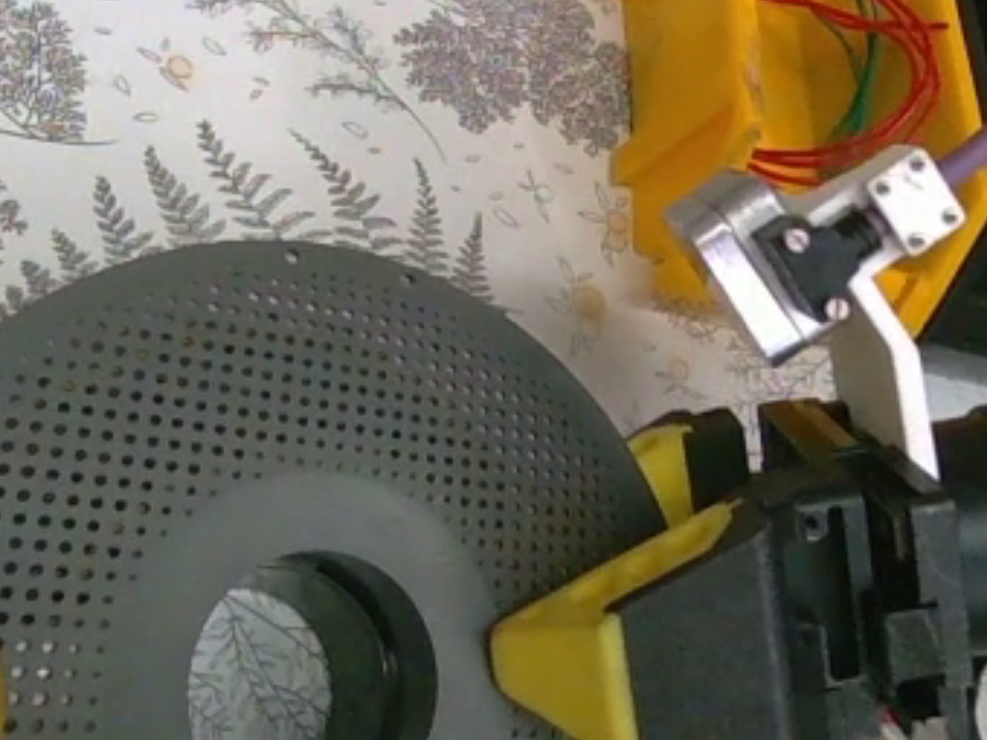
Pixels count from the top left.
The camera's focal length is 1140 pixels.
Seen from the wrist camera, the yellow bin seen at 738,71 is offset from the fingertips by 0.06 meters to the right.
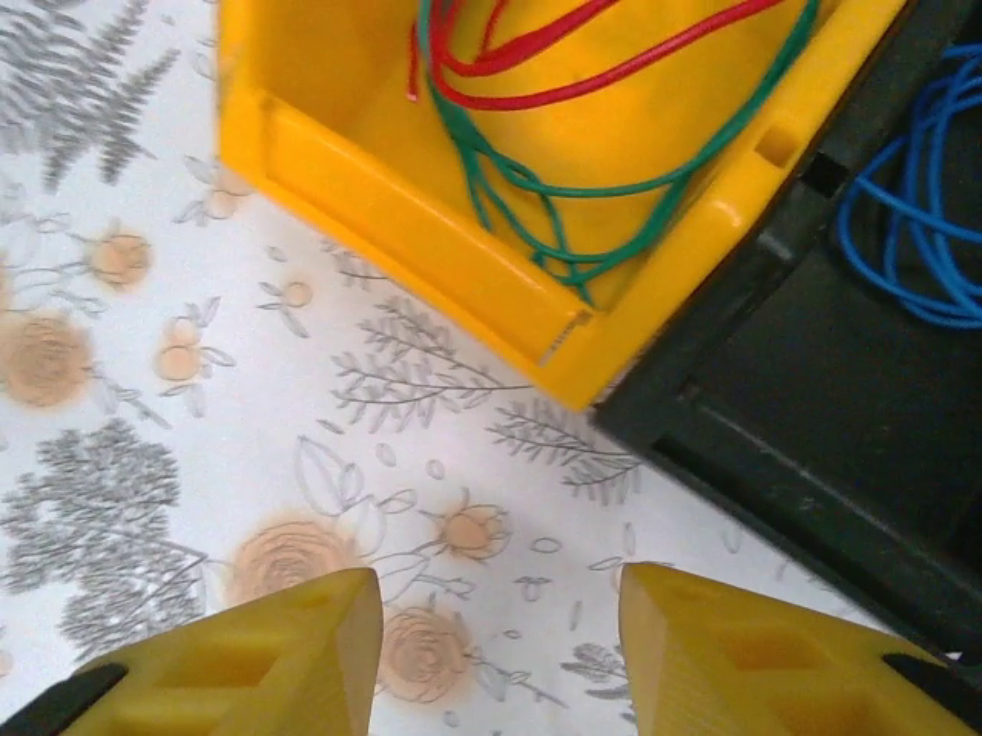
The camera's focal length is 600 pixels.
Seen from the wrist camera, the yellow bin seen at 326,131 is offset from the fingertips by 0.04 meters to the left.
